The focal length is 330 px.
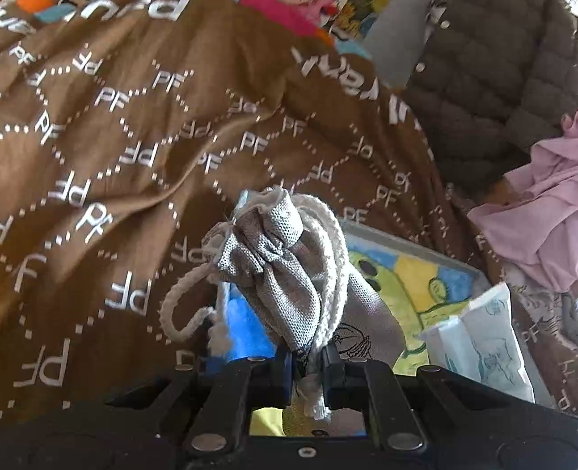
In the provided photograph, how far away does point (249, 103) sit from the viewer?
387mm

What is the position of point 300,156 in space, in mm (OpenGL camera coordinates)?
(14, 99, -415)

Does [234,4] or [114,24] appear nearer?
[114,24]

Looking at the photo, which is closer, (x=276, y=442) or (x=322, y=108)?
(x=276, y=442)

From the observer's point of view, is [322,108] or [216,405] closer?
[216,405]

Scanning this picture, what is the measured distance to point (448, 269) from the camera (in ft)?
1.367

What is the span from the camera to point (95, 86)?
0.269 m

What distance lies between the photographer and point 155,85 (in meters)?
0.315

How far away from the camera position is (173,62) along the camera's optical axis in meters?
0.340

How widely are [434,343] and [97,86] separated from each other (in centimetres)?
37.0

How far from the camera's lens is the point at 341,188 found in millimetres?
430

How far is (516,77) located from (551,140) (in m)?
0.183

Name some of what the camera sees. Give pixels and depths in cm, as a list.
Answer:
- painted tray [420,270]: 39.7 cm
- grey drawstring pouch [277,266]: 12.7 cm
- dark quilted jacket [496,74]: 58.4 cm
- tissue pack [487,337]: 17.8 cm

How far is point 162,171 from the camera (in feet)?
0.929

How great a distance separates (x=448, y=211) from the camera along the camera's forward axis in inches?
19.67

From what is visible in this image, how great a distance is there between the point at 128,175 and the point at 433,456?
0.928 feet

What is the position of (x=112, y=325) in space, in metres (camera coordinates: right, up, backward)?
(-0.104, -0.050, -0.170)

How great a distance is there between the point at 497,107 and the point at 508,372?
670 mm
